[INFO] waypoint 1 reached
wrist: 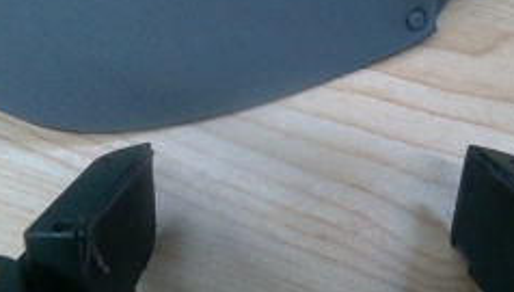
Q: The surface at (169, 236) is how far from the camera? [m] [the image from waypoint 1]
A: 0.107 metres.
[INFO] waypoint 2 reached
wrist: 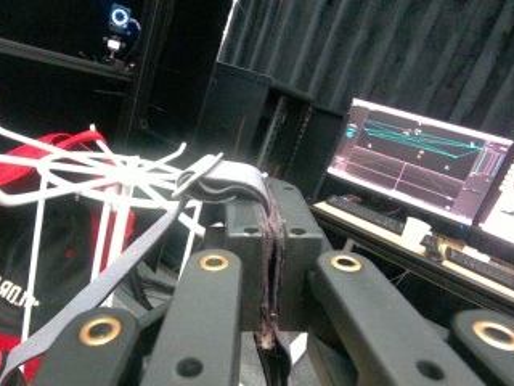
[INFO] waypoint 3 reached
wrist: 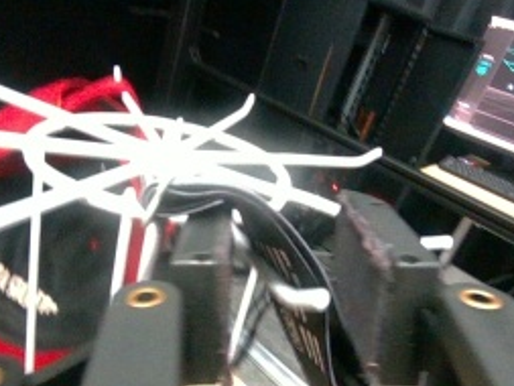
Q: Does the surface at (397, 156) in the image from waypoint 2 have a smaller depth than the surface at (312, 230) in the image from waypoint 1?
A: No.
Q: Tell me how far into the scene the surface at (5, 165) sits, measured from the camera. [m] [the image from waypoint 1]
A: 0.116 metres.
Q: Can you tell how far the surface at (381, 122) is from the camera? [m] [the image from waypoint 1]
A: 0.122 metres.
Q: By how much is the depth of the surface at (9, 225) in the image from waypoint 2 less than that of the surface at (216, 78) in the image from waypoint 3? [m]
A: 1.046 metres.
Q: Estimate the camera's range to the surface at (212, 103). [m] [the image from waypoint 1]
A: 0.121 metres.
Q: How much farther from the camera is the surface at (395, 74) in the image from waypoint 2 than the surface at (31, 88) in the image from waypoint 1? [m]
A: 1.799 metres.
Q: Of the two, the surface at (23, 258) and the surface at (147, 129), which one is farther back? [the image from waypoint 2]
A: The surface at (147, 129).
